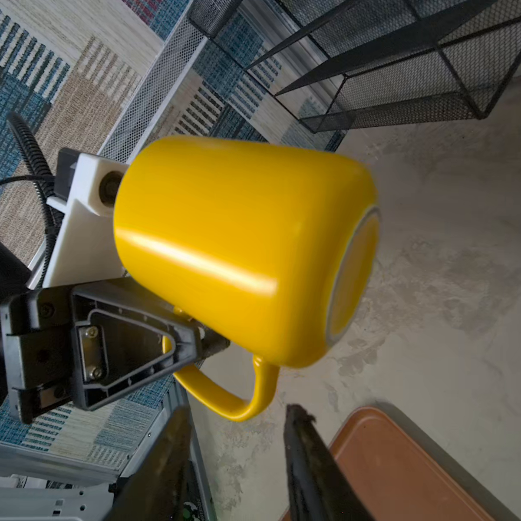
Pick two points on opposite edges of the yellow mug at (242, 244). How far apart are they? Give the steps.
Physical span ≈ 11.3 cm
Edge pixels: (219, 413), (257, 143)
Span in pixels = √((257 - 219)² + (413 - 143)²) = 273 px
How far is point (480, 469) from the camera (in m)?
0.25
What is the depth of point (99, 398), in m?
0.16
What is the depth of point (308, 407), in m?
0.41
